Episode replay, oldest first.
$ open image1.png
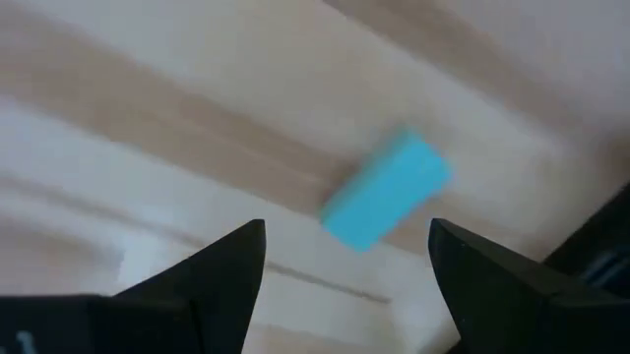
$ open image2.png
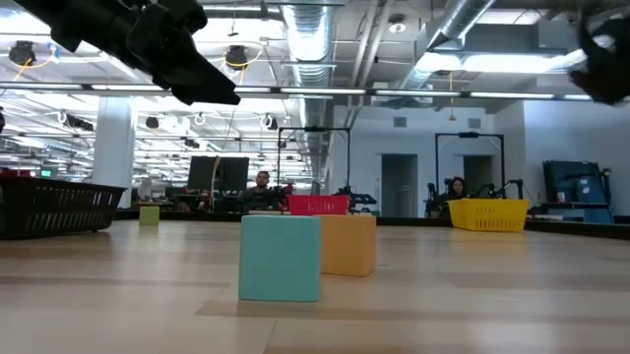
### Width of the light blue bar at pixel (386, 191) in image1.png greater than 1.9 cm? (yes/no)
yes

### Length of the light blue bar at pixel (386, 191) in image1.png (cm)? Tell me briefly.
5.8 cm.

